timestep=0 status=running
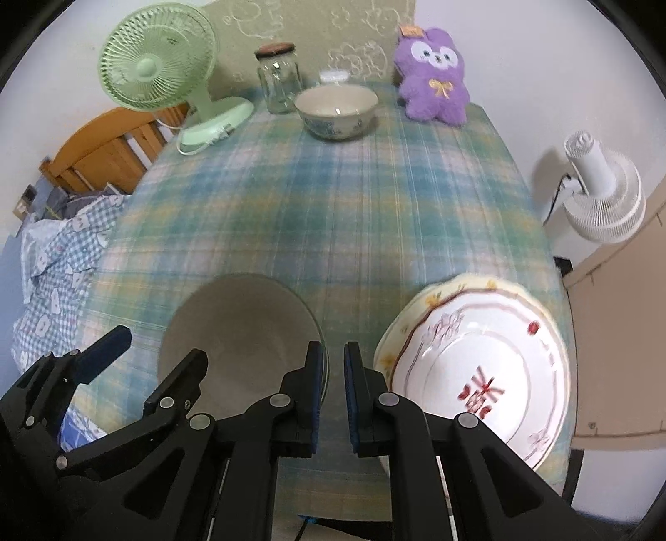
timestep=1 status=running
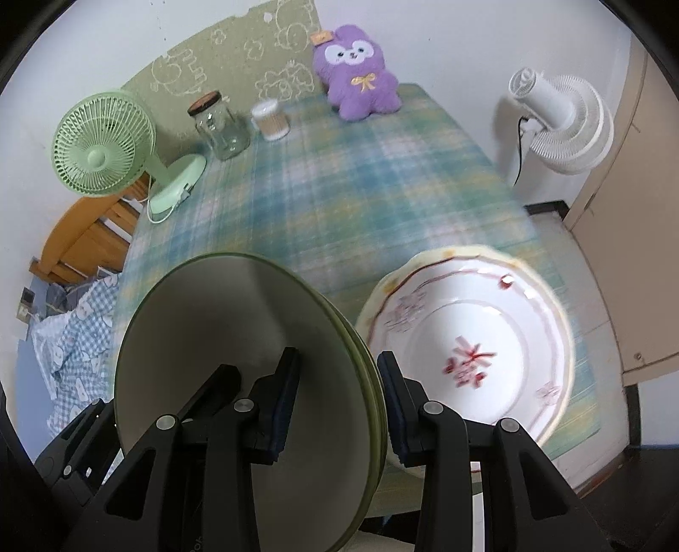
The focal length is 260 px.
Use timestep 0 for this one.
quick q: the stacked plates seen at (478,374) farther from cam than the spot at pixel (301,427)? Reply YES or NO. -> YES
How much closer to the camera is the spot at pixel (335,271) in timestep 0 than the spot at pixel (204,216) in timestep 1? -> 12.9cm
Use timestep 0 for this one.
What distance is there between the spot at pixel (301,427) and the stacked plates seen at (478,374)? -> About 18.5cm
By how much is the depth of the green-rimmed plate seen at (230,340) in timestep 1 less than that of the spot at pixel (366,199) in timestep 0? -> 18.2cm
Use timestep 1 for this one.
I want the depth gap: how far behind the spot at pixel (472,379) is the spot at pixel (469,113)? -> About 34.5cm
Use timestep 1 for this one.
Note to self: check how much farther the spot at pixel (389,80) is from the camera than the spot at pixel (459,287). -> About 14.3cm
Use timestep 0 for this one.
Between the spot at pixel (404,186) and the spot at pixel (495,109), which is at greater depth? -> The spot at pixel (495,109)
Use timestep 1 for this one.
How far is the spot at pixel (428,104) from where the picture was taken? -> About 39.9cm
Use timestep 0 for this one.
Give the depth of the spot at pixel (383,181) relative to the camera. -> About 31.6cm
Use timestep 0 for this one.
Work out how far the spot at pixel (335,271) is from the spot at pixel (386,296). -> About 5.9cm
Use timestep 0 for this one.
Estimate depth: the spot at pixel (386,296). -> About 25.3cm
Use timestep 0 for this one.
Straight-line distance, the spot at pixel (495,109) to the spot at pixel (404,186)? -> About 44.2cm
